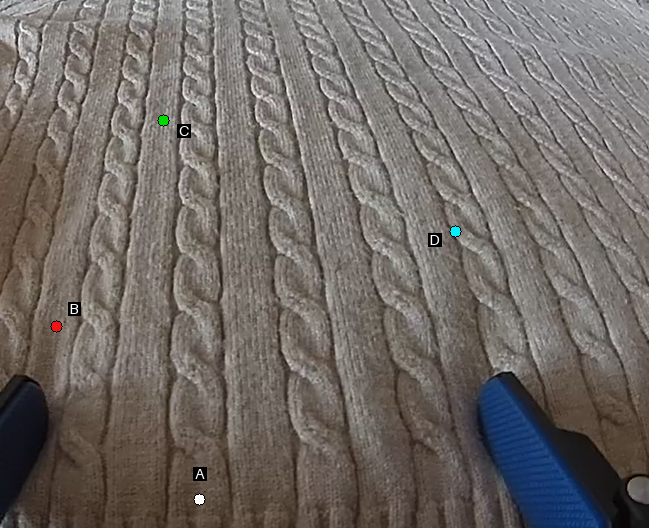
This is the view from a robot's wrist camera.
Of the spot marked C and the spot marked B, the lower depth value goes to the spot marked B.
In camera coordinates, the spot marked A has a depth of 9.1 cm.
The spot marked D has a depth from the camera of 14.3 cm.
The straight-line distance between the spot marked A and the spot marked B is 5.5 cm.
